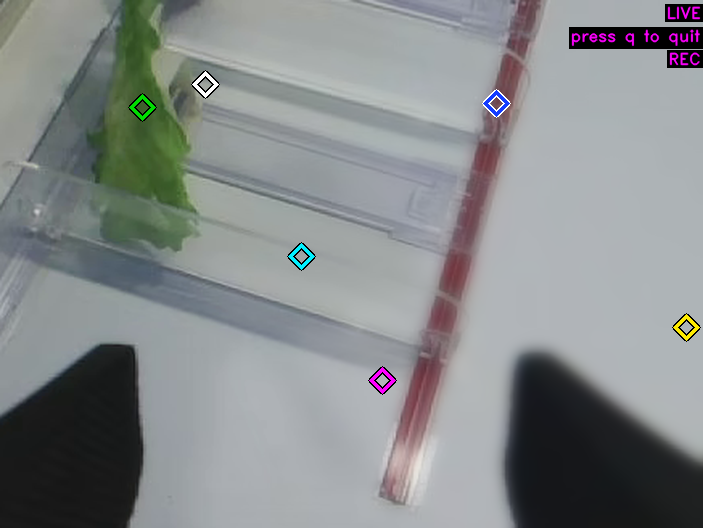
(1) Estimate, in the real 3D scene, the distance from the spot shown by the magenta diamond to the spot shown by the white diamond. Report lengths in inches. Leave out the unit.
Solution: 6.2
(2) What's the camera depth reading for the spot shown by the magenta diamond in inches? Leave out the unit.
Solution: 11.8
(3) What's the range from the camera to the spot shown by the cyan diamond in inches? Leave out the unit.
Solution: 12.6
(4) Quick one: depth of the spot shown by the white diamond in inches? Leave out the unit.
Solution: 14.0
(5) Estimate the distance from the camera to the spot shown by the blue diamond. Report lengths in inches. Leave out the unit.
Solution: 14.1
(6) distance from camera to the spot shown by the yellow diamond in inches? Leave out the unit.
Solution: 12.4
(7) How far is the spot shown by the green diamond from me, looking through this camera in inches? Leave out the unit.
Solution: 10.1
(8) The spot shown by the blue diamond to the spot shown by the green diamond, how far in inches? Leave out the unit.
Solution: 6.7
